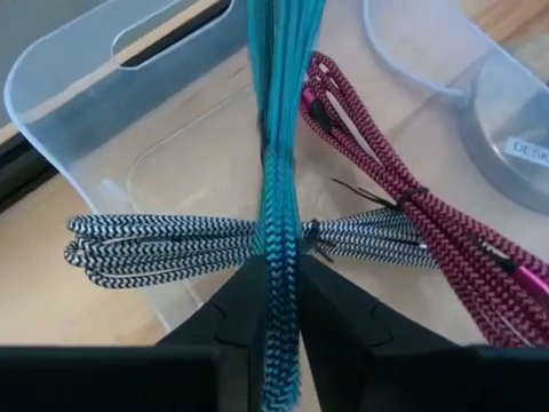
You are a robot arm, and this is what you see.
which farther point x=8, y=168 vs point x=347, y=231: Point x=8, y=168.
d(point x=273, y=261, point x=42, y=93): 109mm.
farther of point x=48, y=211 and point x=273, y=261: Point x=48, y=211.
